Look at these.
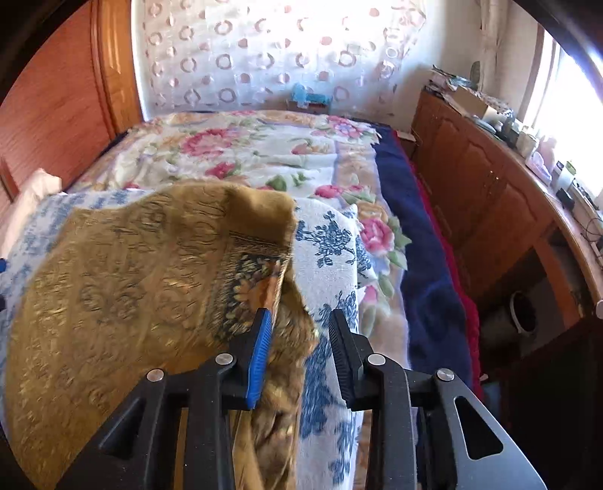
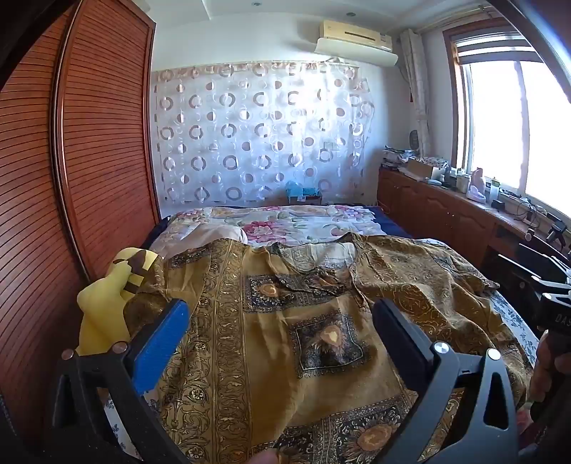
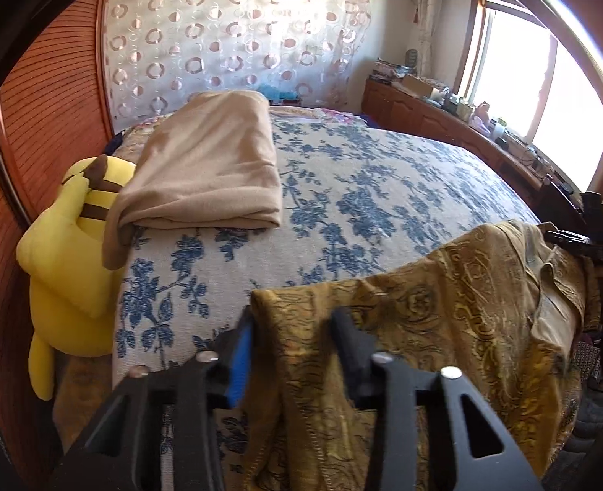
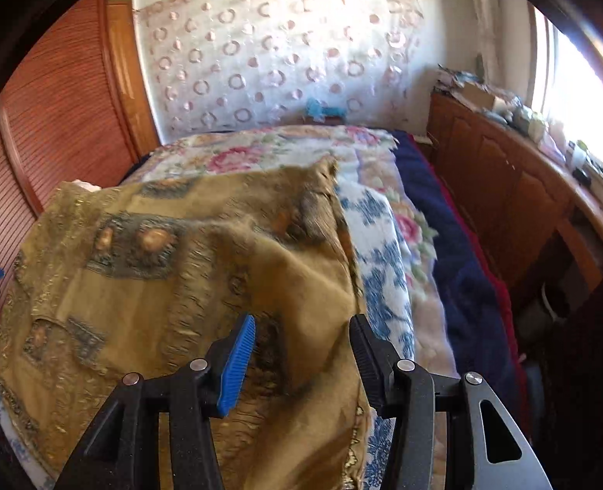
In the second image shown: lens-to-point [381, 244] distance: 473 millimetres
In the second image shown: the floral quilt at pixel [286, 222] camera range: 1247 millimetres
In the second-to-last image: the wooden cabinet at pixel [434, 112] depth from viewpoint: 1263 millimetres
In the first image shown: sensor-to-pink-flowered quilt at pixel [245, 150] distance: 774 millimetres
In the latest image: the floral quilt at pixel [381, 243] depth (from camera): 214 millimetres
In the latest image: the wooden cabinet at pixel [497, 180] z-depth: 858 millimetres
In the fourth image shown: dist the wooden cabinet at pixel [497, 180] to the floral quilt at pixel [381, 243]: 1149 millimetres
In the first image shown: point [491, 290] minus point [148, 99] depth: -537 millimetres
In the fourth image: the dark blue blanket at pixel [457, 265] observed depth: 494 millimetres
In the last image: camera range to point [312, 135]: 1088 millimetres
